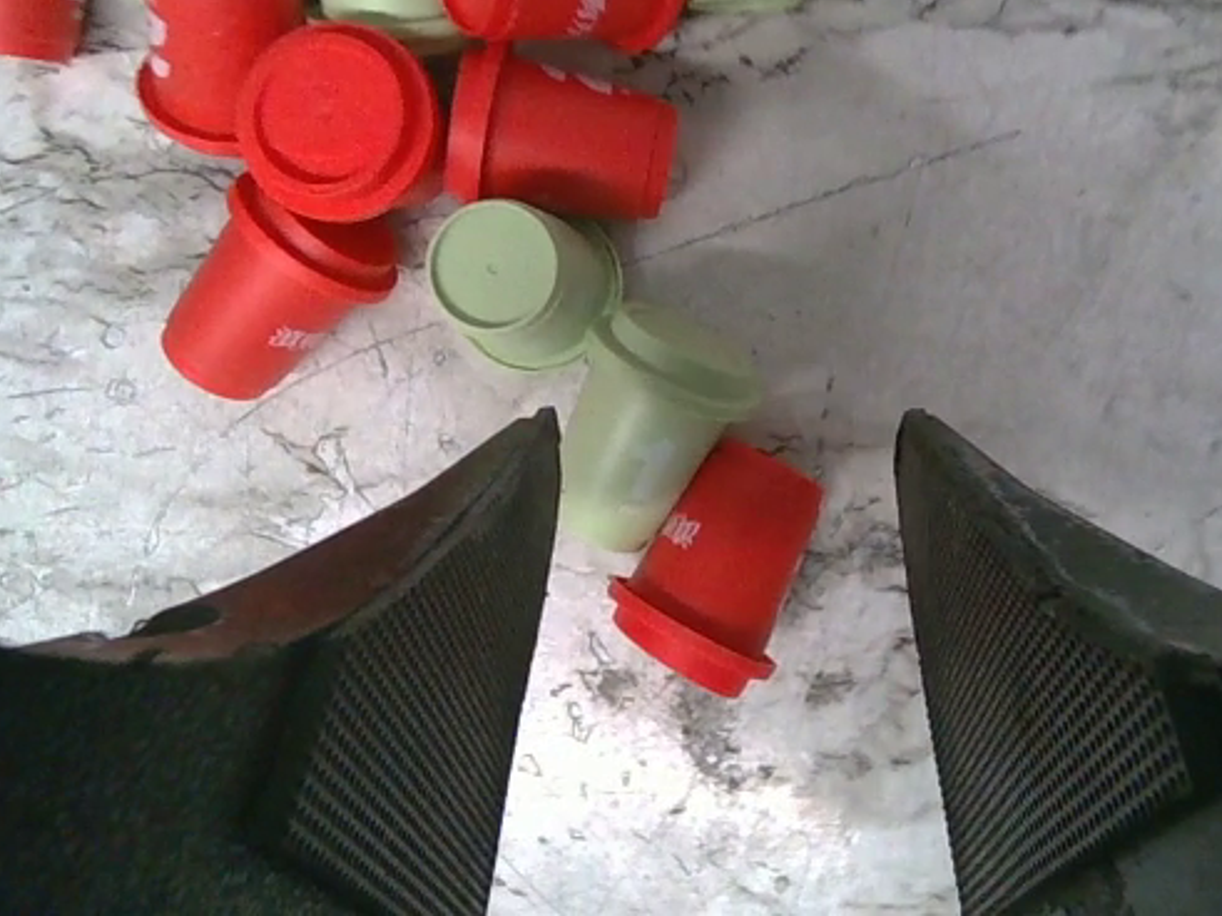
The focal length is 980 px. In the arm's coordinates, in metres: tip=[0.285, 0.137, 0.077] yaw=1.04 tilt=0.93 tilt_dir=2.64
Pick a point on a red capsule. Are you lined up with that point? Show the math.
Red capsule: pixel (718, 561)
Going straight down, the gripper lands at: (720, 429)
Error right in the image ≈ -0.001 m
Error up in the image ≈ -0.025 m
Image right, in the arm's axes = (cos(yaw), sin(yaw)) = (cos(1.04), sin(1.04)) = (0.506, 0.862)
Image up, in the arm's axes = (-sin(yaw), cos(yaw)) = (-0.862, 0.506)
Move = error right × image right + error up × image up = -0.001 × (0.506, 0.862) + (-0.025) × (-0.862, 0.506) = (0.021, -0.014) m
Goal = tip + move = (0.285, 0.137) + (0.021, -0.014) = (0.306, 0.123) m
Length of the move = √(0.021² + (-0.014)²) = 0.025 m
Lined up (within 0.02 m)? 0.025 ≥ 0.02, so no
